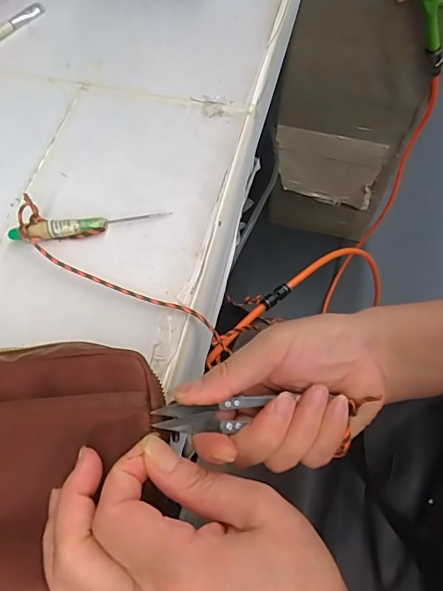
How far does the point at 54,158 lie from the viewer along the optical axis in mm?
381

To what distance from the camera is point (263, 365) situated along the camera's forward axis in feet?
0.790

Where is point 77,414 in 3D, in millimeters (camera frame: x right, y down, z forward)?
(-73, 60, 243)

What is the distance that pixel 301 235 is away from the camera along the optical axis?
3.882ft

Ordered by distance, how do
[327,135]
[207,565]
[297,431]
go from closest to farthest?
[207,565] → [297,431] → [327,135]

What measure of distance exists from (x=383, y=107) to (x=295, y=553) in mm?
746

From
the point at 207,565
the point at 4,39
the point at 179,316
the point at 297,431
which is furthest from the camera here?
the point at 4,39

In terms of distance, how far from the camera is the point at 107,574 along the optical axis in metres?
0.194

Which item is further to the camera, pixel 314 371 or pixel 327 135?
pixel 327 135

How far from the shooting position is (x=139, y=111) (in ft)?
1.302

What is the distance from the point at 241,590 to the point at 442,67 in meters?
0.705

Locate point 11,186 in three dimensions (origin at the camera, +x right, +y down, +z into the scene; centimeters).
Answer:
(-17.0, -9.1, 37.9)

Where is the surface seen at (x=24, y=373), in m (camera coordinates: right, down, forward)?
(-0.106, 0.041, 0.256)

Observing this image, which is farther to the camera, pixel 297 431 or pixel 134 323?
pixel 134 323

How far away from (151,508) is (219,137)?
28.2 centimetres

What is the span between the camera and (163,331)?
12.39 inches

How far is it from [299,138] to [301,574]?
79.3cm

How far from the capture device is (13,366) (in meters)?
0.260

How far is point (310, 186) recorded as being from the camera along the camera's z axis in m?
0.925

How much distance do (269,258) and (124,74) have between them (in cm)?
80.4

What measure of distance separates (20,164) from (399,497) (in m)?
0.427

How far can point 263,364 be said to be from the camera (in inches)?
9.47

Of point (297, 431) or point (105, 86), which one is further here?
point (105, 86)
